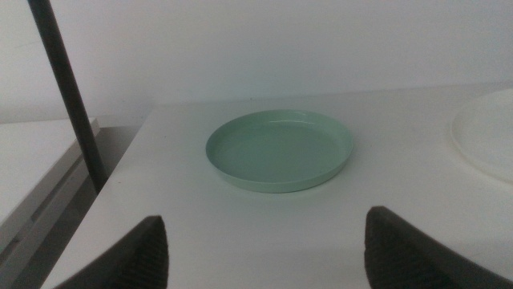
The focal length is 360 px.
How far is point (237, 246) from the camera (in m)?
0.339
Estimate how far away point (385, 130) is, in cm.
51.5
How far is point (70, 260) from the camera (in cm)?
34.3
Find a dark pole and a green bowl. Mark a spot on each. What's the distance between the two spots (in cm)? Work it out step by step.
Dark pole: at (69, 88), depth ≈ 39.6 cm
Green bowl: at (279, 150), depth ≈ 48.4 cm
Difference across the image ≈ 24.4 cm
Depth difference = 48.4 - 39.6 = 8.8 cm
Total distance = sqrt(difference across the image^2 + depth difference^2) = sqrt(24.4^2 + 8.8^2) = 25.9 cm
